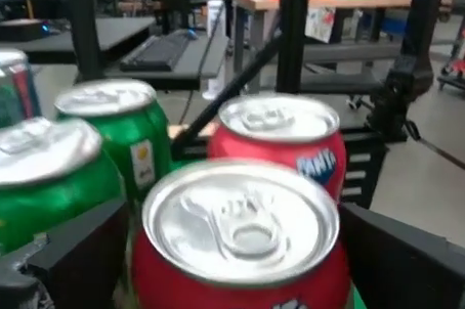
1. How far are the gripper fingertips from the red can at pixel x=244, y=249?
1.2 inches.
